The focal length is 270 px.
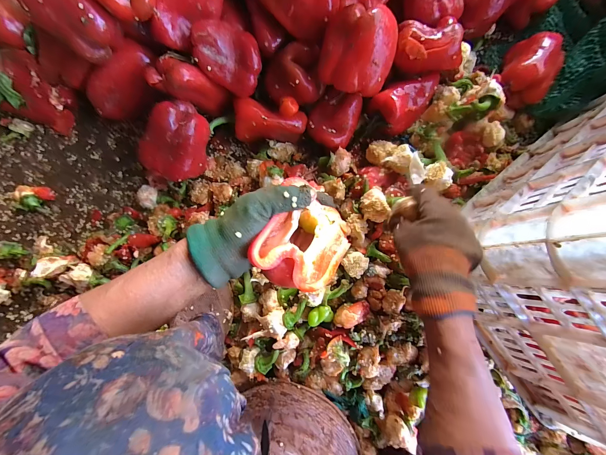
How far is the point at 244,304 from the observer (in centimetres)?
41.8

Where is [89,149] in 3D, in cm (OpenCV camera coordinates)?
(-34.3, -12.5, 43.7)

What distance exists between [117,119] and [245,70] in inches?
8.73

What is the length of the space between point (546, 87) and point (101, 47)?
1.973ft

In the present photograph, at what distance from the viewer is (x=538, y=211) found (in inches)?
10.42

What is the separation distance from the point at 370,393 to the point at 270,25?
543mm

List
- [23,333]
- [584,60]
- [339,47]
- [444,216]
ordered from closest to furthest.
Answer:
[23,333], [444,216], [339,47], [584,60]

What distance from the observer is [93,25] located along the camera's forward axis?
30.2cm

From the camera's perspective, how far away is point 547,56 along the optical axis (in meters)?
0.383

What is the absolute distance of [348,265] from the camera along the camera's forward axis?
1.279 ft

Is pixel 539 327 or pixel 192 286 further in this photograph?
pixel 539 327

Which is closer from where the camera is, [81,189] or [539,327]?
[539,327]

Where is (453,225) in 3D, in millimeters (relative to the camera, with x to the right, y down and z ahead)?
(156, -1, 282)

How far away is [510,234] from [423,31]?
0.279 metres

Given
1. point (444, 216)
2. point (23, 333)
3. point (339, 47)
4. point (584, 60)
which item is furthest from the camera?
point (584, 60)

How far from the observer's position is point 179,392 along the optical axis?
0.119m

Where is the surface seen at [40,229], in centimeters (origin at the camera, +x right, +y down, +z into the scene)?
(-41.9, 0.4, 43.4)

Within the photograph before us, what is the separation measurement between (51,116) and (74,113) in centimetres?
2.9

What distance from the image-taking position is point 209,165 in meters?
0.460

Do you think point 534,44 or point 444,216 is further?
point 534,44

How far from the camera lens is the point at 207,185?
457mm

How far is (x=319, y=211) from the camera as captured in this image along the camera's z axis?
0.280 meters

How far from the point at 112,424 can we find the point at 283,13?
41.2 cm
